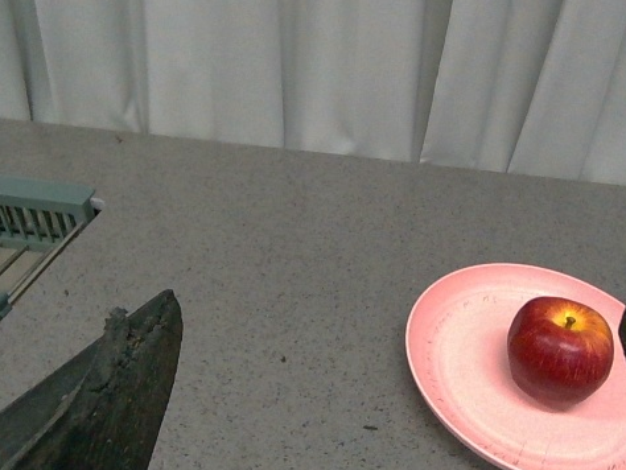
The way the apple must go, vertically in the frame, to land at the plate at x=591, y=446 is down.
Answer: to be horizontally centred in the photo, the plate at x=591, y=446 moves left.
